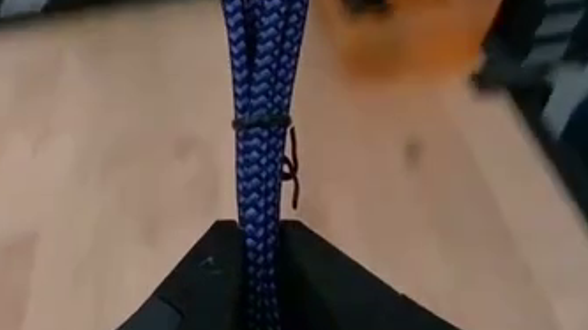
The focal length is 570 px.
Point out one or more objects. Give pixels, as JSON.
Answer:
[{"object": "thin dark tie", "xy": [265, 124]}]

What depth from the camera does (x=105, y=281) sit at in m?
0.37

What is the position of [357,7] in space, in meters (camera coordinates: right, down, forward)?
(0.054, -0.140, 0.522)

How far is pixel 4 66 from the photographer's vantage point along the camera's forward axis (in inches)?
21.18

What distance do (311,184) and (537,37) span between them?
1.377 ft

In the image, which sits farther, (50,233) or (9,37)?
(9,37)

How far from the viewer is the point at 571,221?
1.308ft

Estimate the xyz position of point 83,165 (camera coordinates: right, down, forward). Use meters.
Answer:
(-0.171, 0.000, 0.445)

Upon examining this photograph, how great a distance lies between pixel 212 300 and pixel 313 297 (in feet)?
0.05

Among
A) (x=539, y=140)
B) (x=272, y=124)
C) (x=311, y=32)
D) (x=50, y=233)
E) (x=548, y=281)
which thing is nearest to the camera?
(x=272, y=124)

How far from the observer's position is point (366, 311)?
0.07 metres

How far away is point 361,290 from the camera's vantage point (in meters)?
0.08

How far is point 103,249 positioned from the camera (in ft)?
1.28

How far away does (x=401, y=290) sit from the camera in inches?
14.39

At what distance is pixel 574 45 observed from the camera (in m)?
0.73

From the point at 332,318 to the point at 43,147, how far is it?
44.7 centimetres

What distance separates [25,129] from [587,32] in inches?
24.73

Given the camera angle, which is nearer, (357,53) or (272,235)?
(272,235)
